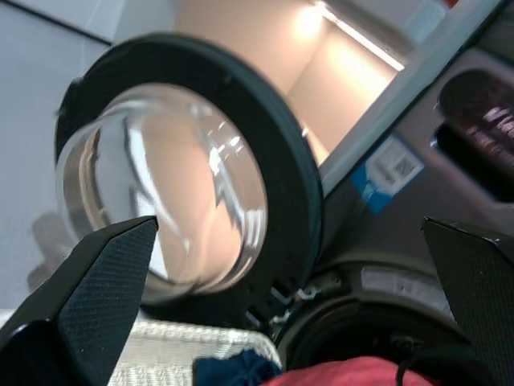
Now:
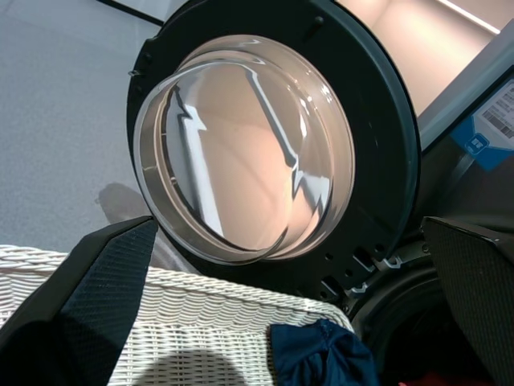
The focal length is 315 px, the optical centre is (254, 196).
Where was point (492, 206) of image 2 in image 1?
[384, 242]
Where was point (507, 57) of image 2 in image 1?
[388, 116]
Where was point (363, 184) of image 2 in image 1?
[275, 224]
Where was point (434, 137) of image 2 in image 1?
[338, 180]
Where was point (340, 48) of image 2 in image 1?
[248, 104]
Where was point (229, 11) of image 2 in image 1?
[148, 64]
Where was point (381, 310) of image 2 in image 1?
[302, 336]
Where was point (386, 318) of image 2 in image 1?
[306, 343]
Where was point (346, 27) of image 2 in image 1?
[251, 87]
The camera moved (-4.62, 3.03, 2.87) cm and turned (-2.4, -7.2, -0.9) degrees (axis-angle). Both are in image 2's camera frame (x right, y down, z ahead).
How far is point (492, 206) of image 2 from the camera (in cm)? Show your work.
Match in image 1: (384, 242)
Lens distortion: too large to triangulate
Depth ≈ 30.8 cm
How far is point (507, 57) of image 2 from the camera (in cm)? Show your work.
Match in image 1: (388, 116)
Lens distortion: too large to triangulate
Depth ≈ 28.4 cm
